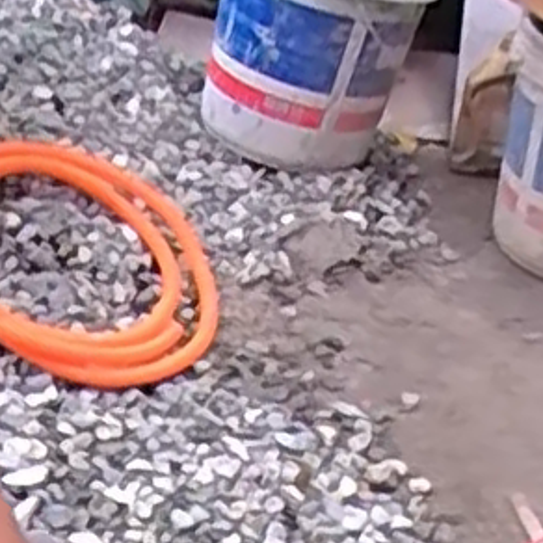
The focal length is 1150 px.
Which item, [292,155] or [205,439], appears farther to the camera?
[292,155]

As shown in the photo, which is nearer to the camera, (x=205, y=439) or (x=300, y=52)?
(x=205, y=439)

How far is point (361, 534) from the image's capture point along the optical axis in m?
1.119

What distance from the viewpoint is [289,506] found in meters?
1.134

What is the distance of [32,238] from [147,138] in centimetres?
36.2

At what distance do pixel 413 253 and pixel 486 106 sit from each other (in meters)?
0.308

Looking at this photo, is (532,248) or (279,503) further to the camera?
(532,248)

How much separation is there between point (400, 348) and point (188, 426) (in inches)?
12.61

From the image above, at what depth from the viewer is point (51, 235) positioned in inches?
53.82

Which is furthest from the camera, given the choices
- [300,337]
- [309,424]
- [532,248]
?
[532,248]

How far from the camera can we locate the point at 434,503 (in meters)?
1.194

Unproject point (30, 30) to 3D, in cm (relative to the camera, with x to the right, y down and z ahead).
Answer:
(-34.7, -34.5, 168.0)

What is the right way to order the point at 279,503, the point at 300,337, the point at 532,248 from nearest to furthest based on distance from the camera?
the point at 279,503 → the point at 300,337 → the point at 532,248

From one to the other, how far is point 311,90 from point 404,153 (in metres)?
0.336

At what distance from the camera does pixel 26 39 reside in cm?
165.4

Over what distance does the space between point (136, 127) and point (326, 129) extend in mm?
278

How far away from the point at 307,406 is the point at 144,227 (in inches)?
12.68

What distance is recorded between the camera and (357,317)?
4.768 ft

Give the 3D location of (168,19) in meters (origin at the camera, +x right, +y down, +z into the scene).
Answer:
(-0.175, -0.424, 1.983)

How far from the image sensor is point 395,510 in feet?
3.837

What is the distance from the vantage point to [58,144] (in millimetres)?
1528

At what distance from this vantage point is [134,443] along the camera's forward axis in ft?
3.856

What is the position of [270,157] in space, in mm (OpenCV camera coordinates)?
(-2, -160, 1638)
